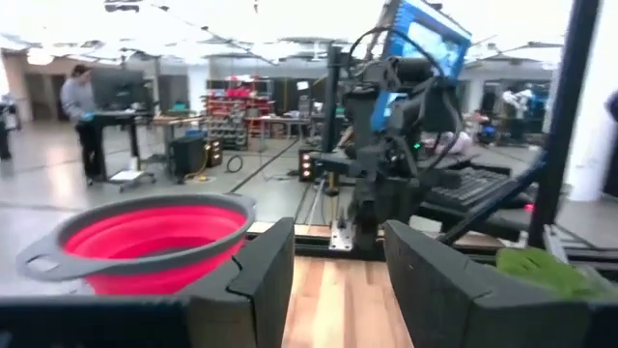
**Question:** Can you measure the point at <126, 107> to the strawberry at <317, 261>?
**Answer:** I don't see a strawberry.

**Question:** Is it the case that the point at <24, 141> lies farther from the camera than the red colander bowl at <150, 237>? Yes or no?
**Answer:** yes

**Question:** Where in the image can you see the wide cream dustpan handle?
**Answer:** I don't see the wide cream dustpan handle anywhere in the frame.

